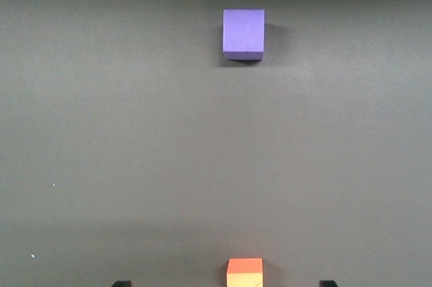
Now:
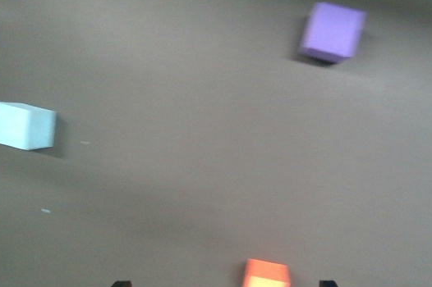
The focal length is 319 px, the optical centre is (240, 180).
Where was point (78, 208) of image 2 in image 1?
[59, 247]
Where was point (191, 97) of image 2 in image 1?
[137, 121]
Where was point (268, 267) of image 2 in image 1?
[244, 263]
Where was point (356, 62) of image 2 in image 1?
[276, 55]
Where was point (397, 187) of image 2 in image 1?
[346, 159]
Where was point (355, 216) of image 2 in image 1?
[314, 196]
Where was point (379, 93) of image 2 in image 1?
[305, 78]
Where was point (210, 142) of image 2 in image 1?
[164, 158]
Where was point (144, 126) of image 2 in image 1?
[101, 158]
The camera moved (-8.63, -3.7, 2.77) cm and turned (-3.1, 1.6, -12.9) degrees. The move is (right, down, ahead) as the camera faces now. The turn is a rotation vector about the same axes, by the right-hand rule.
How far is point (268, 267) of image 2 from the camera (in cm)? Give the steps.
In image 1: (244, 263)
Lens distortion: small
With the camera's turn undone = (244, 263) rotated by (3.1, -1.6, 12.9) degrees = (219, 243)
Disparity in x = 219 - 268 = -49 px
Pixels from centre = 219 - 240 = -21 px
Depth = (focal length * move right - pixels from centre * move ahead) / disparity = (319 * (-8.63) - (-21) * 2.77) / (-49) = (-2752.97 - (-58.17)) / (-49) = -2694.8 / (-49) = 55.0 cm
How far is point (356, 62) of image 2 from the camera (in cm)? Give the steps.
In image 1: (276, 55)
Lens distortion: small
With the camera's turn undone = (276, 55) rotated by (3.1, -1.6, 12.9) degrees = (297, 46)
Disparity in x = 297 - 356 = -59 px
Pixels from centre = 297 - 240 = 57 px
Depth = (focal length * move right - pixels from centre * move ahead) / disparity = (319 * (-8.63) - 57 * 2.77) / (-59) = (-2752.97 - 157.89) / (-59) = -2910.86 / (-59) = 49.3 cm
